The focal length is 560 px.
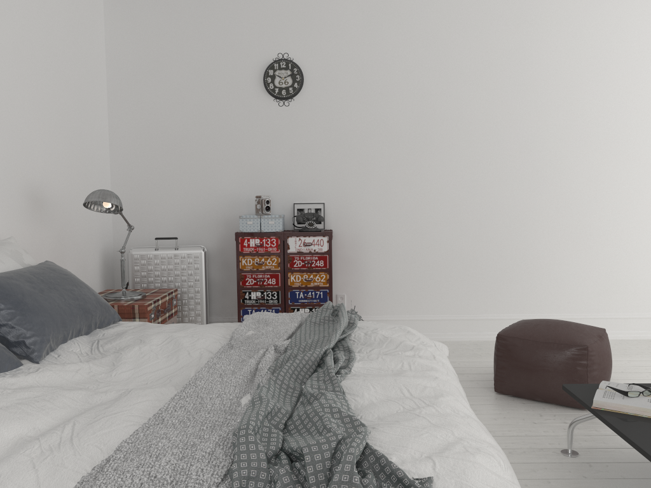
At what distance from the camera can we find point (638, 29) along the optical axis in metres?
4.48

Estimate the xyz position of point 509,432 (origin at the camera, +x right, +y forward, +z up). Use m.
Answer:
(0.92, 2.81, -0.94)

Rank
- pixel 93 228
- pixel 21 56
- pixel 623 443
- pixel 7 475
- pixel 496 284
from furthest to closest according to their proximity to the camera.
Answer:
pixel 496 284
pixel 93 228
pixel 21 56
pixel 623 443
pixel 7 475

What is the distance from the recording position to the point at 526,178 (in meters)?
4.58

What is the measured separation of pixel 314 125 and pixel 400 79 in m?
0.79

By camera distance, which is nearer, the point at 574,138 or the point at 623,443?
the point at 623,443

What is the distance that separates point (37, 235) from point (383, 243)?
2541mm

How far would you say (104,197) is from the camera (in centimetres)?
330

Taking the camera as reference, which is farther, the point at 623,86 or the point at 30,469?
the point at 623,86

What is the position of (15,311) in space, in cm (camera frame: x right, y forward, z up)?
(-122, 223, -26)

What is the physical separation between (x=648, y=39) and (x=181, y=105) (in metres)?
3.78

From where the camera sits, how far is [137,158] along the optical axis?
4.63 m

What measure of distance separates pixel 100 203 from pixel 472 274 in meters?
2.90

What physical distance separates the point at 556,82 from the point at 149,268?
11.6ft

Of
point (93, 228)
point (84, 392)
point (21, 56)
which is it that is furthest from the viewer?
point (93, 228)

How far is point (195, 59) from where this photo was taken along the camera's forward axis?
457cm

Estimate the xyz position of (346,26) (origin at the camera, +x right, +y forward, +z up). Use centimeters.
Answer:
(17, 452, 175)

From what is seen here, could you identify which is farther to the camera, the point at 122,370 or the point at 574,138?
the point at 574,138

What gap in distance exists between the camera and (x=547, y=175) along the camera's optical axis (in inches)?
180

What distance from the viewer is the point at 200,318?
4.46 m

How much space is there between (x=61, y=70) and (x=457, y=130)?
9.73 feet

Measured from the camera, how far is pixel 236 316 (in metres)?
4.71

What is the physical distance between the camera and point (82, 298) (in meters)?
2.66
